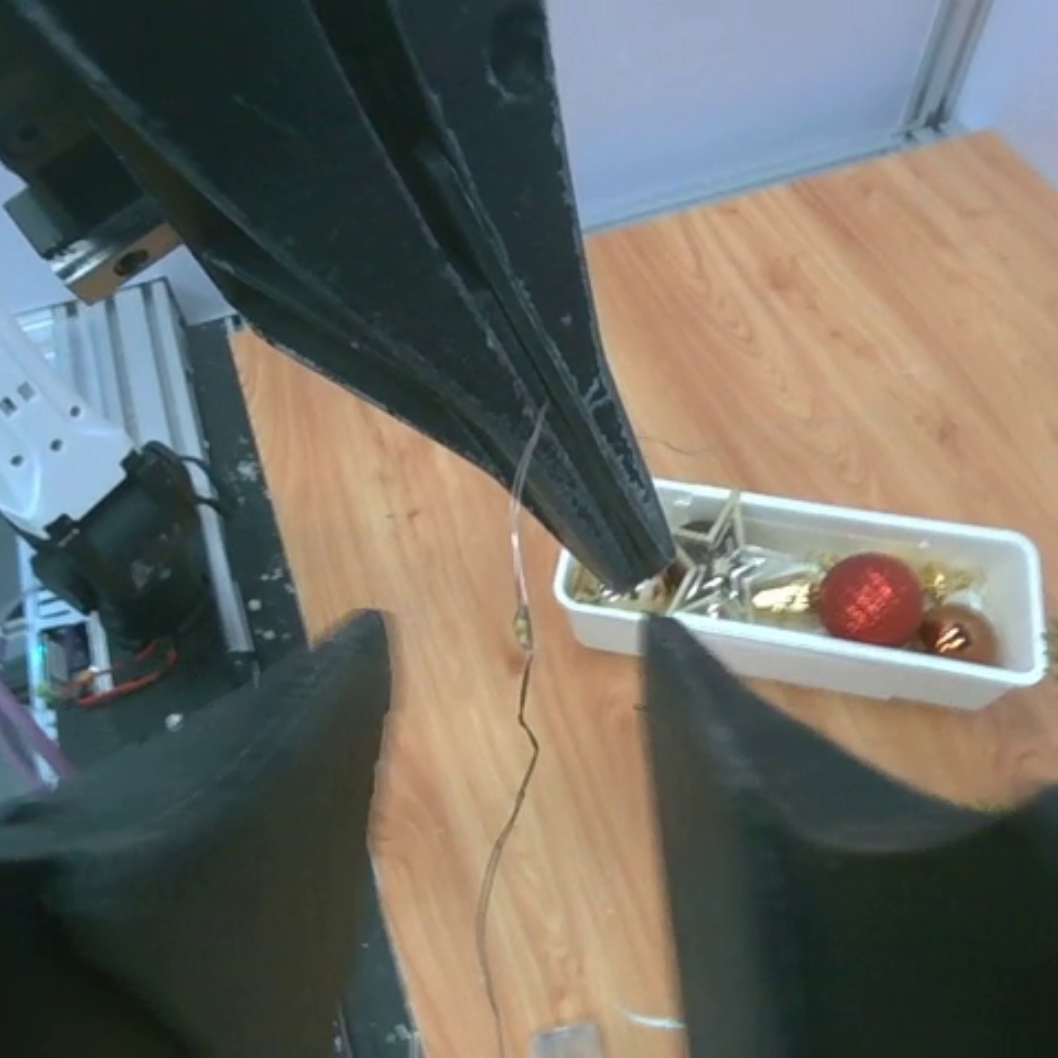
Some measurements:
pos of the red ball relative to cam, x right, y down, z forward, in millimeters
175, 40, 520

